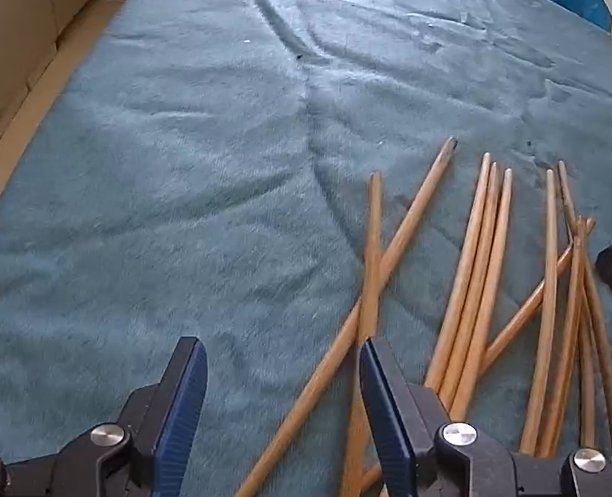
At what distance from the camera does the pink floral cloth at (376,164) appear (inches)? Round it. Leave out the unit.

Pink floral cloth not visible.

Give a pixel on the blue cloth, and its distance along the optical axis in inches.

(216,155), 9 inches

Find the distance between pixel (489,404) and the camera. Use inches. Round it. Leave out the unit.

7

